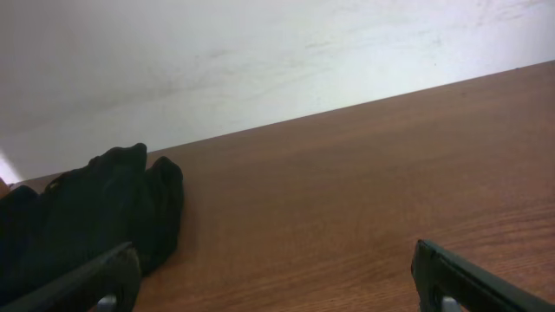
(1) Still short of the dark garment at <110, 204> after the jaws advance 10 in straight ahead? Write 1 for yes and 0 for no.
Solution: 0
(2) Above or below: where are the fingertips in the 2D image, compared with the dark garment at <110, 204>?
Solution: The fingertips appear below the dark garment at <110, 204> in the 2D image.
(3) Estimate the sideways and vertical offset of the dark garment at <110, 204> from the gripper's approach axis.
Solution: Move 186 mm to the left and 112 mm down.
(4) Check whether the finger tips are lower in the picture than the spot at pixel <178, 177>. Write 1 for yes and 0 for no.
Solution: 1.
